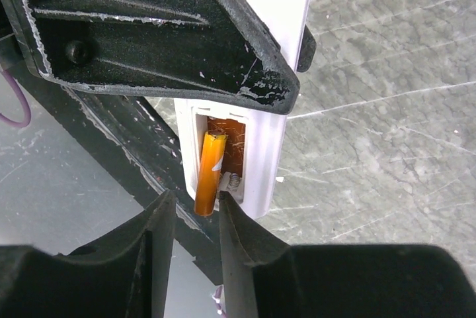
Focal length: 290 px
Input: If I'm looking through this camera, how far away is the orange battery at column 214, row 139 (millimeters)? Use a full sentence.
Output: Along the camera's viewing axis, the orange battery at column 214, row 139 is 127 mm out.
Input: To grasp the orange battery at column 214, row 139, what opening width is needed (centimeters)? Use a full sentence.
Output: Measured across, the orange battery at column 214, row 139 comes to 1.0 cm.
